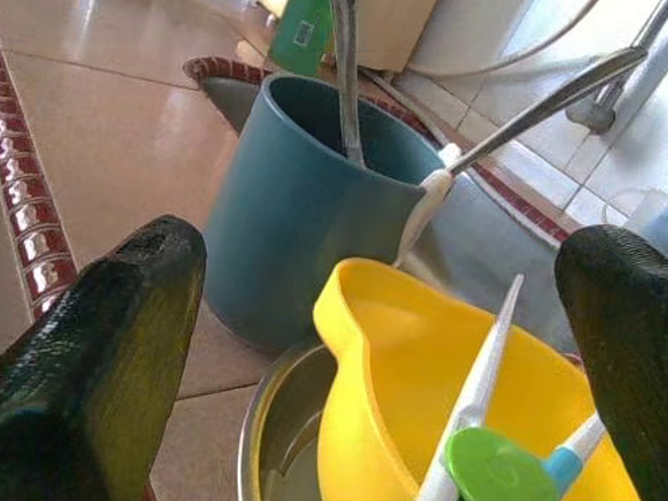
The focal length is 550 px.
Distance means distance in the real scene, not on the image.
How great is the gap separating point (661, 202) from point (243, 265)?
453 mm

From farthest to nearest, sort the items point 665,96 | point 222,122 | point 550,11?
1. point 550,11
2. point 665,96
3. point 222,122

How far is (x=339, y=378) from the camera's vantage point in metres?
0.152

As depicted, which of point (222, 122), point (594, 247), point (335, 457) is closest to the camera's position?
point (594, 247)

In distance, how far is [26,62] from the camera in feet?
1.153

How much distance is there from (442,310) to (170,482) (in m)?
0.105

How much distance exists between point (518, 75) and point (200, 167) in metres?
0.482

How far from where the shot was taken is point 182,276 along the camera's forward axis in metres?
0.087

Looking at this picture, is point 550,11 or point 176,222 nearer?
point 176,222

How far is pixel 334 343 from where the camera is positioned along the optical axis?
0.532ft

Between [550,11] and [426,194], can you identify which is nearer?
[426,194]

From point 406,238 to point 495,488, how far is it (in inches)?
4.09

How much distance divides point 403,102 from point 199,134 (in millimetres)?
394

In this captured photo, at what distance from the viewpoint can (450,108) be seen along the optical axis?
2.403 feet

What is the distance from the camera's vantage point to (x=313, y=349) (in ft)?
0.613

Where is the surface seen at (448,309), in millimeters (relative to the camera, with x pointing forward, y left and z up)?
(195, -41, -21)

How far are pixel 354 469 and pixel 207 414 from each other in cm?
7.8

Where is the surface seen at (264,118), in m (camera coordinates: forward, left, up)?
(0.190, 0.025, 0.047)

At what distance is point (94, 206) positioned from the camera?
0.851ft

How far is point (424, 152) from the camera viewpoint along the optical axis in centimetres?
24.3

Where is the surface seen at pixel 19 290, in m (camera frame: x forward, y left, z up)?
(0.224, 0.130, -0.017)

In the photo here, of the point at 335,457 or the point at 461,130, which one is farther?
the point at 461,130

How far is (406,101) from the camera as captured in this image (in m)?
0.697
